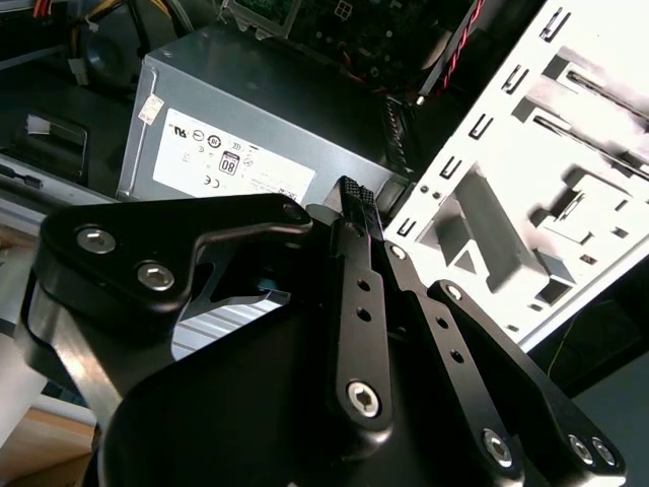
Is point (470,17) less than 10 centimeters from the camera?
No.
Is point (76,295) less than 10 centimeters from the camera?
Yes.
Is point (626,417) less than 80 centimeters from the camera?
No.
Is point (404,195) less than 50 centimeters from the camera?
Yes.
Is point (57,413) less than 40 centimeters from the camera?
No.
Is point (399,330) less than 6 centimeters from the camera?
No.
